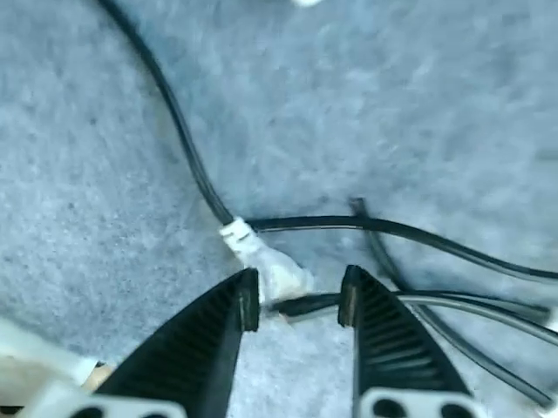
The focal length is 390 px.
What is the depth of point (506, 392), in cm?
17.5
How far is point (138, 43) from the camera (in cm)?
11.8
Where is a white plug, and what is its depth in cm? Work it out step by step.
Location: (262, 256)
Edge pixels: (247, 224), (292, 298)
Size in pixels = √((292 − 247)² + (298 − 224)²) = 87 px
Real size ≈ 3.4 cm
Distance = focal length × real size / size in pixels = 390 × 3.4 / 87 = 15.2 cm
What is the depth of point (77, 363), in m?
0.162
